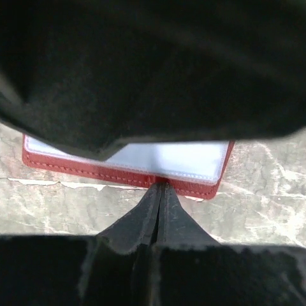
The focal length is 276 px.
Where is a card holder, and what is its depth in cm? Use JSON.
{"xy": [96, 167], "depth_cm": 14.3}
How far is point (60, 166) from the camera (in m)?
0.143
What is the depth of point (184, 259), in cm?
3.2
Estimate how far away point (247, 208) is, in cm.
16.7
